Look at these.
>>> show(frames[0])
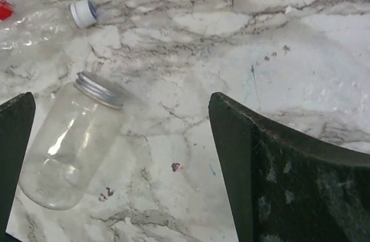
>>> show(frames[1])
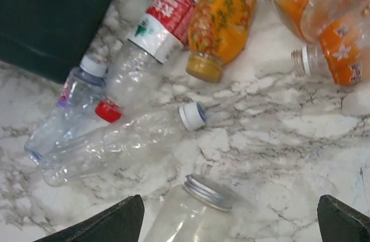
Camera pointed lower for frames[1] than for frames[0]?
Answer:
No
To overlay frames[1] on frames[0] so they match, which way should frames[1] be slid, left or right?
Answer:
Left
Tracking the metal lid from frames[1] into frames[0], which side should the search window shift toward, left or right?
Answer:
Left
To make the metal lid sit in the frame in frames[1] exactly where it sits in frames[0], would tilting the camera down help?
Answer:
Yes
